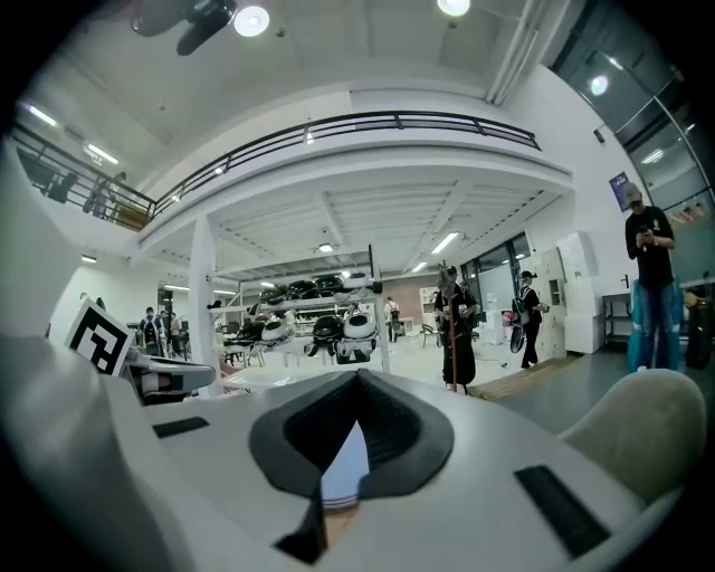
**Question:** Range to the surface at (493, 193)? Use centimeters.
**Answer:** It's about 211.5 centimeters away.

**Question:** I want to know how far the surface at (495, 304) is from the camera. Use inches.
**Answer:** Around 143.3 inches.

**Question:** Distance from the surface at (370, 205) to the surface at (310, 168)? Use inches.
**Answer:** Estimated: 46.1 inches.

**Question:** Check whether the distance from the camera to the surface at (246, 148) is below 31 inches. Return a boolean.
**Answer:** False

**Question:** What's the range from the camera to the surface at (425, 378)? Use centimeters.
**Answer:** The surface at (425, 378) sits about 258.8 centimeters away.

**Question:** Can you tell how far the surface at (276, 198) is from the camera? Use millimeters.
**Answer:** I'd say 1678 millimeters.

